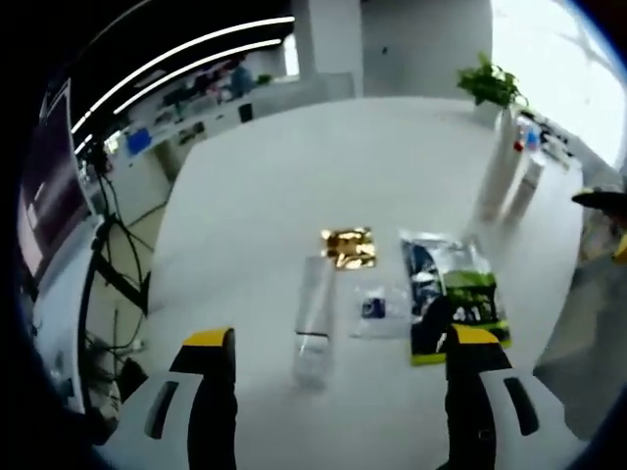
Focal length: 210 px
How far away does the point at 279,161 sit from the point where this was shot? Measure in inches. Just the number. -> 17.2
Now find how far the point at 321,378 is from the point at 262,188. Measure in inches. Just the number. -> 12.9
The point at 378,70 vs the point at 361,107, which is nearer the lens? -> point at 361,107
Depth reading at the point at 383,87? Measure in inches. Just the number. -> 94.5
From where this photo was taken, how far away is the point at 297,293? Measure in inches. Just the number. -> 8.4
